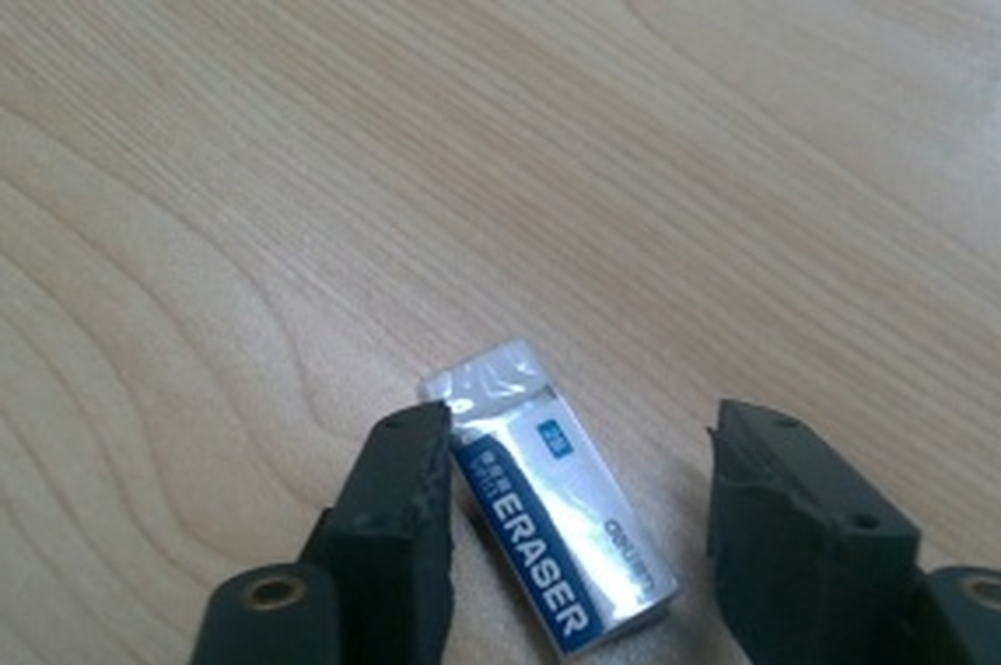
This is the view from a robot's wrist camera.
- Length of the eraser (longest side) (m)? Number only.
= 0.045
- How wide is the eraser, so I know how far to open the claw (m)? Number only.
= 0.019
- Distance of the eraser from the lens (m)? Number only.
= 0.105
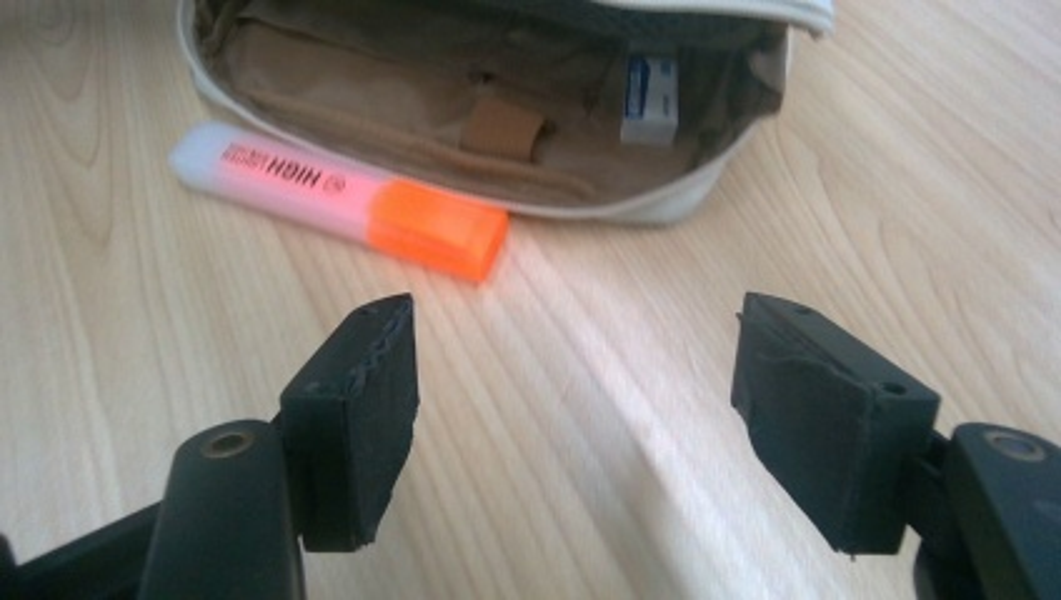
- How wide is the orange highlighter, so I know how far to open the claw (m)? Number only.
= 0.022
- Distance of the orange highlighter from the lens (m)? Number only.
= 0.175
